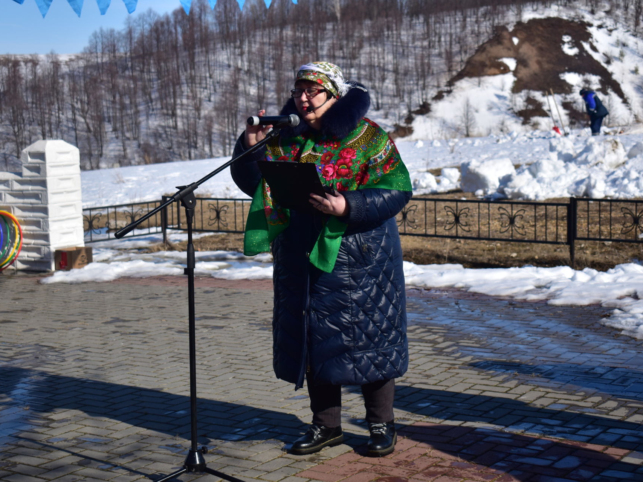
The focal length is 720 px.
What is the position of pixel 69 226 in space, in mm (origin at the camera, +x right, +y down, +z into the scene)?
(-3870, -223, 10978)

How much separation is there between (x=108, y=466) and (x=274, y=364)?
3.34 feet

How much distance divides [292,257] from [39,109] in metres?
51.2

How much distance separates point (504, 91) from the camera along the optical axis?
169 feet

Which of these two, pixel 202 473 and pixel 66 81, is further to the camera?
pixel 66 81

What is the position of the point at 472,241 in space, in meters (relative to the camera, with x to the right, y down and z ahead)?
(2.51, 0.02, 11.96)

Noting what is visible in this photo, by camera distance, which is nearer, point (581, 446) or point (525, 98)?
point (581, 446)

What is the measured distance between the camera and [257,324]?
724cm

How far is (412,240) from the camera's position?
1243cm

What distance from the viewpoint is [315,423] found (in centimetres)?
389

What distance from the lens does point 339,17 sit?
214 feet

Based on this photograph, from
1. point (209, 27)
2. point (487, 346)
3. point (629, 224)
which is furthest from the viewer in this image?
point (209, 27)

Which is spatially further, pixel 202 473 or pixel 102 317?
pixel 102 317

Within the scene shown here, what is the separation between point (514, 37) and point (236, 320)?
53845 mm

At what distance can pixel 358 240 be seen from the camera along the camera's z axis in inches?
143

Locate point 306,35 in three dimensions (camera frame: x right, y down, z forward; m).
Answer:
(-1.29, -18.02, 62.77)

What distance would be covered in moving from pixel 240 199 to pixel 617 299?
22.1ft

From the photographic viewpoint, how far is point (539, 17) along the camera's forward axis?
193ft

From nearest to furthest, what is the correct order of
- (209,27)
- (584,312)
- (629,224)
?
(584,312), (629,224), (209,27)

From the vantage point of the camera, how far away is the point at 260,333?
6.88 meters

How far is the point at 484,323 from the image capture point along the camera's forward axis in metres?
7.12

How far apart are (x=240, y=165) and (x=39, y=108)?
5092cm

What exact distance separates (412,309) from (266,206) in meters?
4.38
